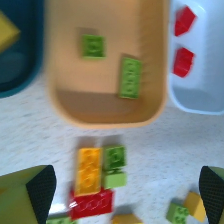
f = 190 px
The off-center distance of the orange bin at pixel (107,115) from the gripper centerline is 31 mm to the left.
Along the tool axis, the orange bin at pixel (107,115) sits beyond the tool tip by 190 mm.
